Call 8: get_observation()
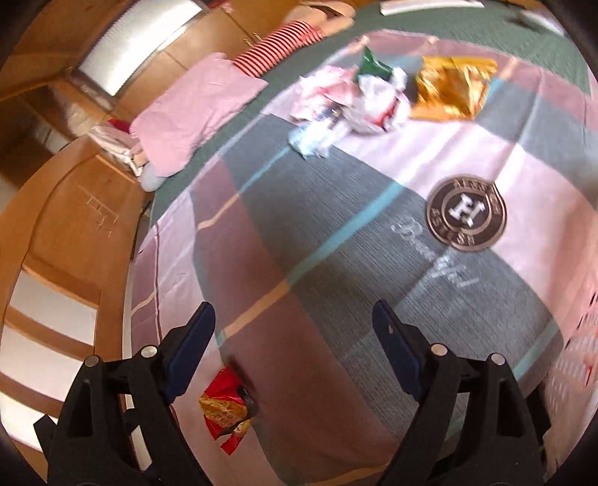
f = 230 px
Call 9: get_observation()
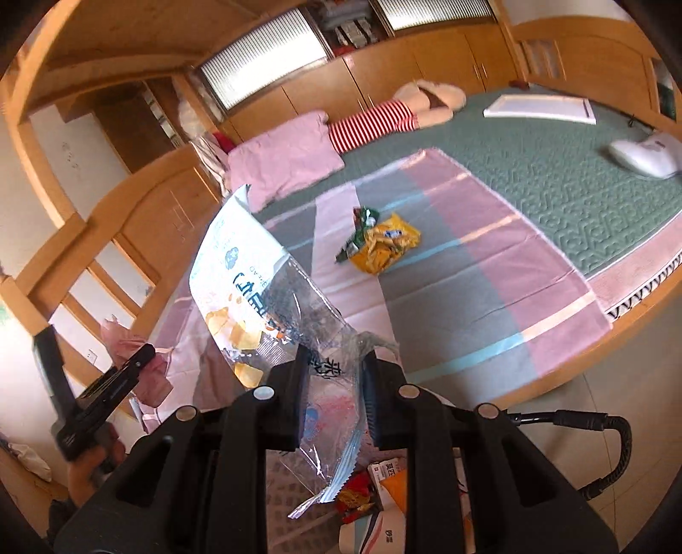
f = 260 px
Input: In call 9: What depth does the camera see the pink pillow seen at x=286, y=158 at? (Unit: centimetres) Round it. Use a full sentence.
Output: The pink pillow seen at x=286, y=158 sits 99 cm from the camera.
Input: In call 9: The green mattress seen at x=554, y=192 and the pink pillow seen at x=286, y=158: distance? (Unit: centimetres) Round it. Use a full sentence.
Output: The distance of the green mattress seen at x=554, y=192 from the pink pillow seen at x=286, y=158 is about 95 cm.
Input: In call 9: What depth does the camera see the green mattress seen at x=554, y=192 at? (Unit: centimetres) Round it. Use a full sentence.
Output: The distance between the lens and the green mattress seen at x=554, y=192 is 37 cm.
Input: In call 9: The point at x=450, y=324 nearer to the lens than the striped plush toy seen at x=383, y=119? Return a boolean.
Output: True
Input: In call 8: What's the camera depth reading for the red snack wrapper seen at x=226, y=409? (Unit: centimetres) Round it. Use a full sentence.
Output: The distance between the lens and the red snack wrapper seen at x=226, y=409 is 17 cm.
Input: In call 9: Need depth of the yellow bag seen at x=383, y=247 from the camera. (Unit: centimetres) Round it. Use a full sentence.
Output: The z-distance from the camera to the yellow bag seen at x=383, y=247 is 41 cm.
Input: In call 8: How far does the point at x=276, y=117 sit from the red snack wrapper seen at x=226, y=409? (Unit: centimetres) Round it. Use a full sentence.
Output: The distance separating the red snack wrapper seen at x=226, y=409 and the point at x=276, y=117 is roughly 51 cm.
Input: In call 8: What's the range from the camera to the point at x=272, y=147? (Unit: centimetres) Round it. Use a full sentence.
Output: The picture puts the point at x=272, y=147 at a depth of 39 cm.
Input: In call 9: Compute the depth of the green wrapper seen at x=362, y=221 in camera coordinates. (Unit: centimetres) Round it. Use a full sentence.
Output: Along the camera's viewing axis, the green wrapper seen at x=362, y=221 is 52 cm out.
